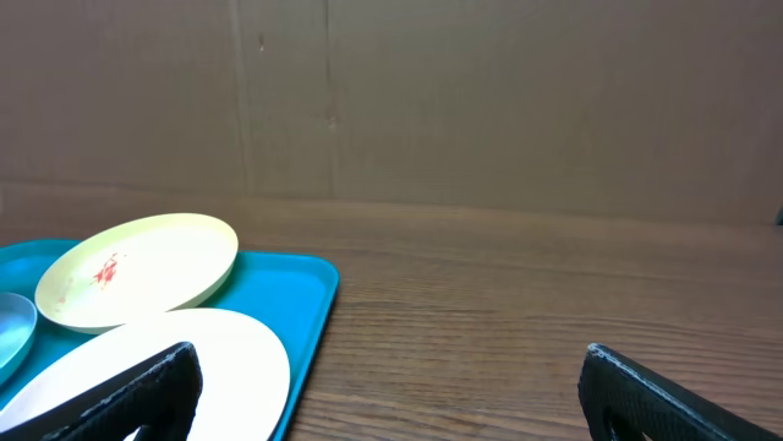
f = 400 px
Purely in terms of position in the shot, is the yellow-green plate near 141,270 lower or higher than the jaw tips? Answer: Higher.
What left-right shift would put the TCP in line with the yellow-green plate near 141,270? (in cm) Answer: 27.6 cm left.
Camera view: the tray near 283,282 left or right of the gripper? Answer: Left.
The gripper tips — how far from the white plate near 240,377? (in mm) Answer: 256 mm.
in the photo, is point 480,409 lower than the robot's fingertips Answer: Yes.
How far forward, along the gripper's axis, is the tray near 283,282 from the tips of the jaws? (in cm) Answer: 29.1 cm.
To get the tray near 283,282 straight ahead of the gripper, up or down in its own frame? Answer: Down.
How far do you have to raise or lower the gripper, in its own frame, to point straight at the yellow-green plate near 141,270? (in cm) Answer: 16.2 cm down.
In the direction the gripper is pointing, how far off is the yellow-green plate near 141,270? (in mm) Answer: 301 mm.
